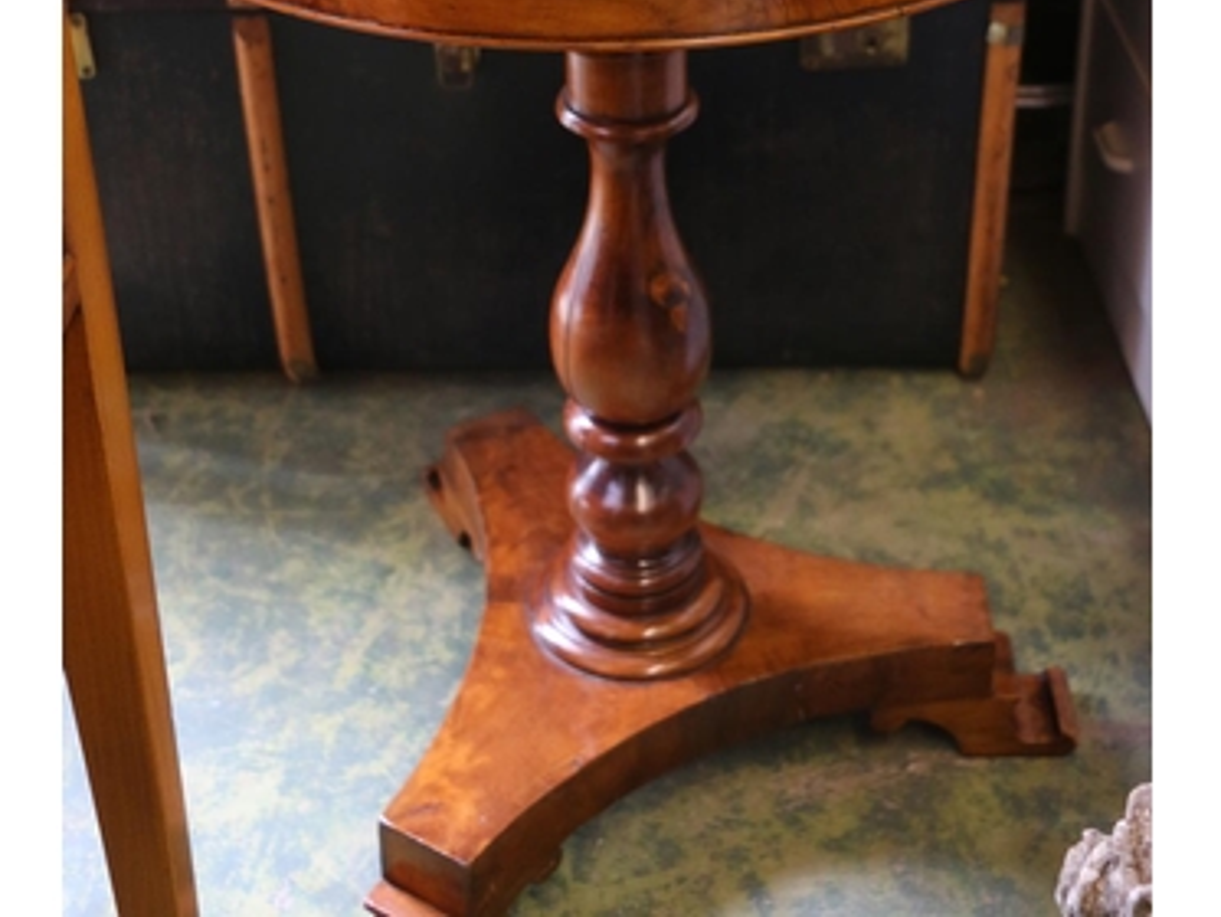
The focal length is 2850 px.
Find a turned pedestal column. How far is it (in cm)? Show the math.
Position in the image: (633, 394)
Edges: (626, 60), (639, 676)
Size in pixels = √((639 - 626)² + (676 - 60)²) = 616 px
True size ≈ 42.0 cm
Distance = focal length · true size / size in pixels = 2850 · 42.0 / 616 = 194.3 cm
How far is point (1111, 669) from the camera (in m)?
2.059
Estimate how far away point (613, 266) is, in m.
1.916
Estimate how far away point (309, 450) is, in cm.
232.4
